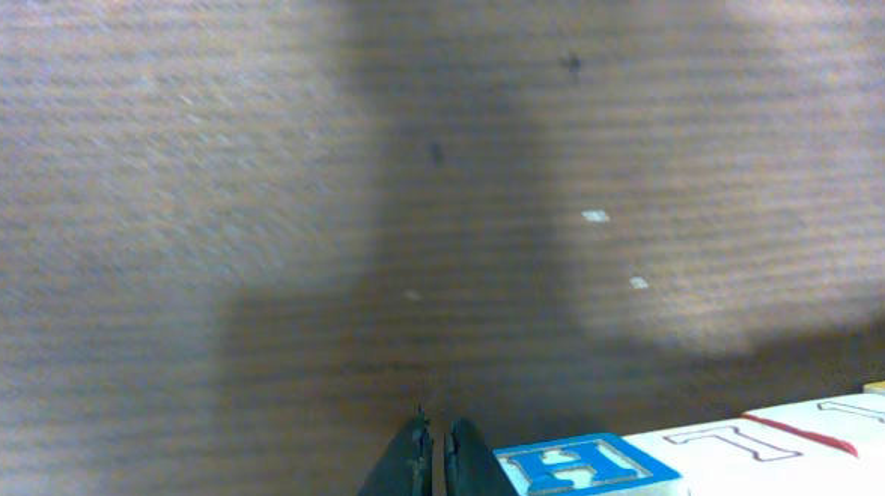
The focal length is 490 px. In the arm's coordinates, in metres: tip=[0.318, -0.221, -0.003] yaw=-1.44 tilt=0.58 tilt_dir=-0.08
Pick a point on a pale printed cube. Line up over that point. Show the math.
Pale printed cube: pixel (602, 493)
Where the gripper would land: (429, 437)
Offset right in the image ≈ 0.027 m
Offset up in the image ≈ -0.005 m
Image right, in the arm's axes = (cos(yaw), sin(yaw)) = (cos(-1.44), sin(-1.44)) = (0.130, -0.991)
Image up, in the arm's axes = (-sin(yaw), cos(yaw)) = (0.991, 0.130)
Move = offset right * image right + offset up * image up = 0.027 * (0.130, -0.991) + (-0.005) * (0.991, 0.130) = (-0.001, -0.027) m
Target = tip + move = (0.318, -0.221) + (-0.001, -0.027) = (0.317, -0.248) m
Distance to move = sqrt((-0.001)^2 + (-0.027)^2) = 0.027 m
Already lined up (within 0.02 m)? 0.027 >= 0.02, so no
